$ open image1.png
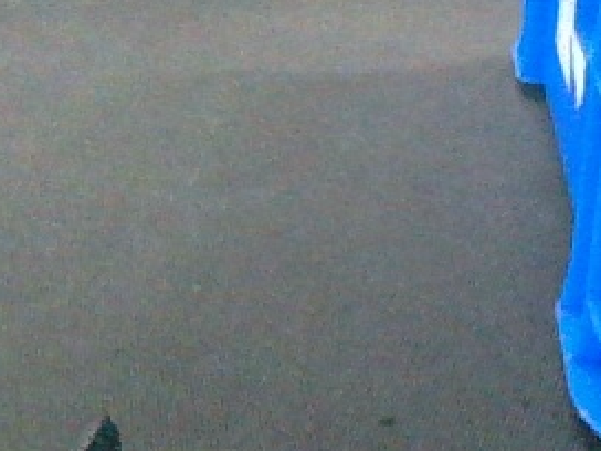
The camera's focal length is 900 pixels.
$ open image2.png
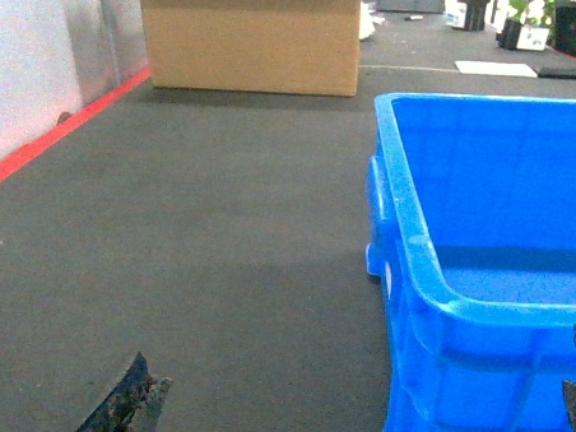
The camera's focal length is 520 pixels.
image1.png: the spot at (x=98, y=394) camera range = 0.273m.
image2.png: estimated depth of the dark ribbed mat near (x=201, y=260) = 0.548m.
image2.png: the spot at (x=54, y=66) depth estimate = 0.974m.
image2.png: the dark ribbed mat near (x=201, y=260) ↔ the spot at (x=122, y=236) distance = 0.111m.
